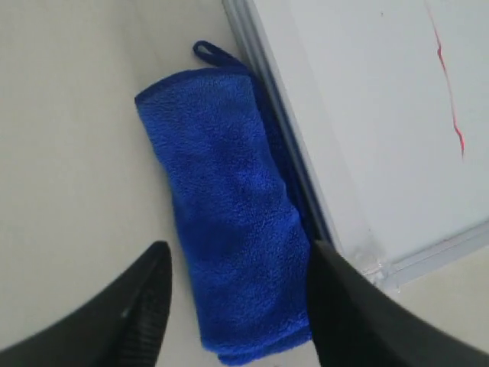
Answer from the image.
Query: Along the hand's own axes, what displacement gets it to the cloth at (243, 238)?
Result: right 0.001 metres / down 0.027 metres / forward 0.062 metres
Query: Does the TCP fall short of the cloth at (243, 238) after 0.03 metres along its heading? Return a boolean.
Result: true
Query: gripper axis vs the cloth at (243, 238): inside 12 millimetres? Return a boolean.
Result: false
